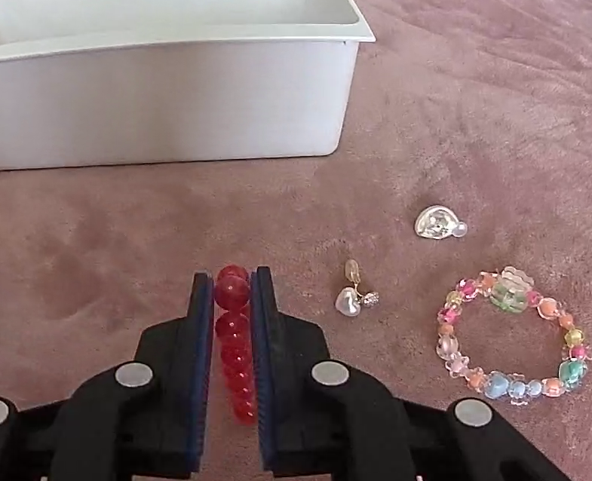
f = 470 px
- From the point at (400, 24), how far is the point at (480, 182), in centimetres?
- 23.3 cm
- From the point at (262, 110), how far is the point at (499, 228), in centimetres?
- 15.4 cm
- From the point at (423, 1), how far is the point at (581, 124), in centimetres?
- 24.8 cm
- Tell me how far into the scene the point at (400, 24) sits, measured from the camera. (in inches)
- 16.6 in
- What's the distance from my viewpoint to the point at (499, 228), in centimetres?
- 24.9 cm
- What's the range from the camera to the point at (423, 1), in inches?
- 18.3 in
